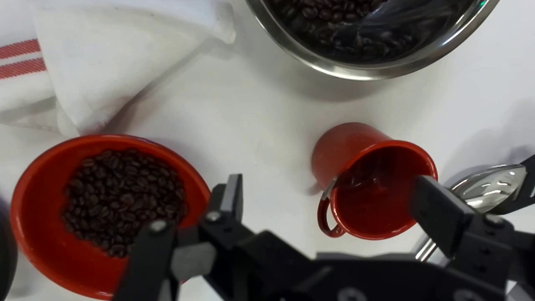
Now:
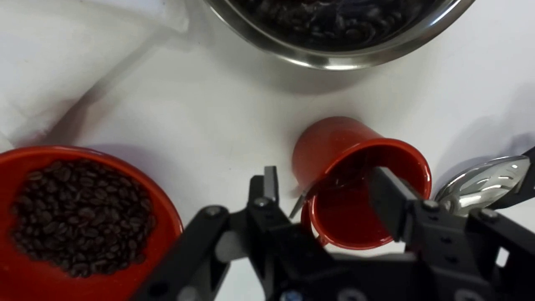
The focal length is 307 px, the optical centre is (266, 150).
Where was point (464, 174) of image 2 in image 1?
[466, 180]
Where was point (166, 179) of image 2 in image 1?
[199, 171]
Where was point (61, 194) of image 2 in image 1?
[108, 180]
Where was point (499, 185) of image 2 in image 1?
[499, 191]
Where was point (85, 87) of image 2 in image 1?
[141, 86]
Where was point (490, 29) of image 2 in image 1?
[492, 51]
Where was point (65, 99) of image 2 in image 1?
[124, 96]
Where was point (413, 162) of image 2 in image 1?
[422, 162]
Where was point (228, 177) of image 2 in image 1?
[254, 173]
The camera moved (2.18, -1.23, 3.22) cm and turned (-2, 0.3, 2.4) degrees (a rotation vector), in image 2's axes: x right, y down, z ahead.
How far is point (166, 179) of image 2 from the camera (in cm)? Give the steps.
Same point in image 1: (199, 171)
Lens distortion: small
Without the rotation = (199, 171) rotated by (2, -0.3, -2.4) degrees = (198, 163)
Shift in x = 198 − 166 = 32 px
Pixels from centre = 198 − 266 = -68 px
Depth = (focal length × move right − pixels from centre × move ahead) ÷ shift = (307 × 2.18 − (-68) × 3.22) ÷ 32 = (669.26 − (-218.96)) ÷ 32 = 888.22 ÷ 32 = 27.8 cm
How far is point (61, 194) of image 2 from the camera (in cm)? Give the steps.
Same point in image 1: (108, 180)
Lens distortion: small
Without the rotation = (108, 180) rotated by (2, -0.3, -2.4) degrees = (108, 176)
Shift in x = 108 − 61 = 47 px
Pixels from centre = 108 − 266 = -158 px
Depth = (focal length × move right − pixels from centre × move ahead) ÷ shift = (307 × 2.18 − (-158) × 3.22) ÷ 47 = (669.26 − (-508.76)) ÷ 47 = 1178.02 ÷ 47 = 25.1 cm
